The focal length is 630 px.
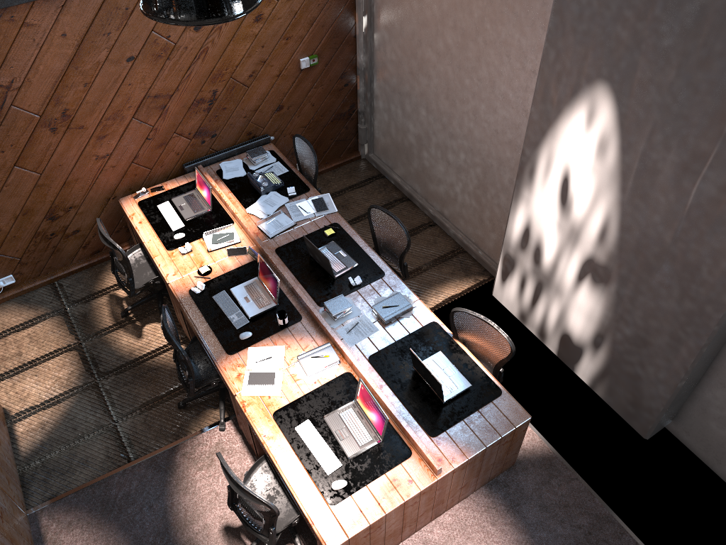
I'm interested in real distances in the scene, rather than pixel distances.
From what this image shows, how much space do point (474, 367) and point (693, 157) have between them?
2.14m

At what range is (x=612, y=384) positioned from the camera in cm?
520

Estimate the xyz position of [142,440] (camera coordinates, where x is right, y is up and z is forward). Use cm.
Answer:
(-187, -142, 532)

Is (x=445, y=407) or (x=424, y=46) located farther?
(x=424, y=46)

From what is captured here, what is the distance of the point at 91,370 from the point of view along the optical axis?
5.80 meters

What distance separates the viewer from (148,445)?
17.3 ft

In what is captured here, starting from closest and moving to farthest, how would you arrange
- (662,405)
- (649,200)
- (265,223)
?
(649,200), (662,405), (265,223)

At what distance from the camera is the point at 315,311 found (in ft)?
17.0

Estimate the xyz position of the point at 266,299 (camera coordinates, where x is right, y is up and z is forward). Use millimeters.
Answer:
(-814, -231, 5324)

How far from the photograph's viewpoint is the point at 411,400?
4687 mm

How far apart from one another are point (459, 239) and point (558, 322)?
5.56 feet

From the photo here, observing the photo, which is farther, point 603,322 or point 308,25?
point 308,25

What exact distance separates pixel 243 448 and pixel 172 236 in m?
2.09

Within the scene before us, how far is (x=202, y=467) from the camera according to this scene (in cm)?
513

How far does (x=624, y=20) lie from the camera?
3.71 m

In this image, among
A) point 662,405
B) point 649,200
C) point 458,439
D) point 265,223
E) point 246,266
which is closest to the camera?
point 649,200

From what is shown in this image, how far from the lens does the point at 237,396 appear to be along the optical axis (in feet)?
15.5

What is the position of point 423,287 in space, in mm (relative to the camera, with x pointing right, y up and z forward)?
(623, -157, 6464)

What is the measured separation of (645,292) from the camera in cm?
446

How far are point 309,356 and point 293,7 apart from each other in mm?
3538

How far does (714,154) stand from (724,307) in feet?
3.29

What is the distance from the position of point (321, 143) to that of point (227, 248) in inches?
89.7

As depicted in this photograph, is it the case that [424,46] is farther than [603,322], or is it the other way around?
[424,46]
